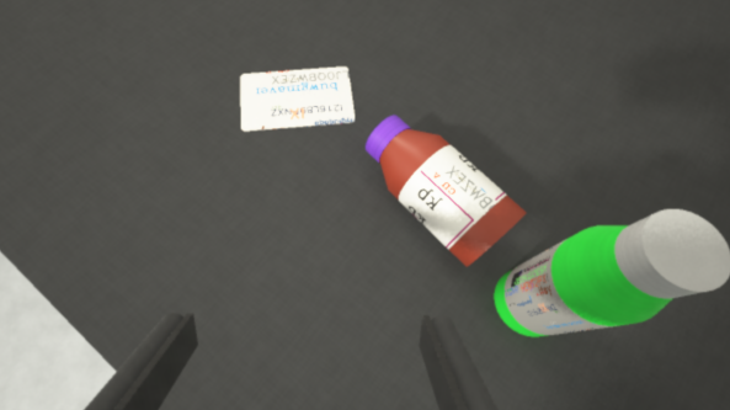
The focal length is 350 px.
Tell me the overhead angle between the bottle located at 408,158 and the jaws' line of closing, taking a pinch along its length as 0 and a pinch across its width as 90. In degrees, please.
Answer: 48
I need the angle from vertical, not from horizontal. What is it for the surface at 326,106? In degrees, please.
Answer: 90
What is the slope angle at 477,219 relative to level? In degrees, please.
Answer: 27
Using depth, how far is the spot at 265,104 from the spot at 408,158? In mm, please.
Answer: 131
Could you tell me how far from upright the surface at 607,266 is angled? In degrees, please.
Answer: 22
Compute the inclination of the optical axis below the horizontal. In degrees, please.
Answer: 65
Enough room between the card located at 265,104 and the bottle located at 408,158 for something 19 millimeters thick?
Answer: yes
